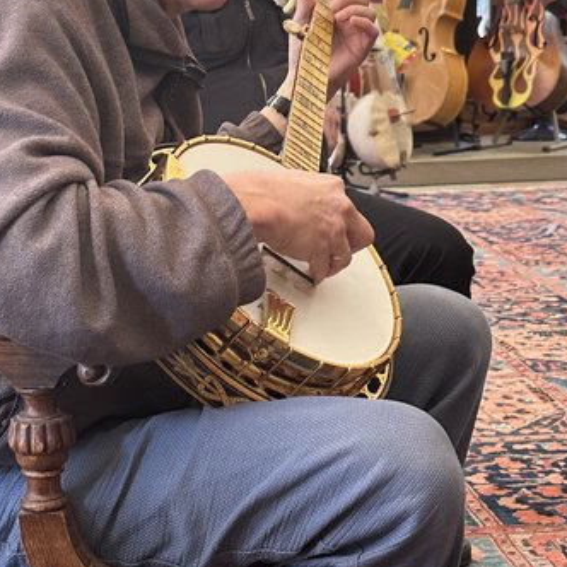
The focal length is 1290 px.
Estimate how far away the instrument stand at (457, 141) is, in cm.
746.7
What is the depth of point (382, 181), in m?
5.465
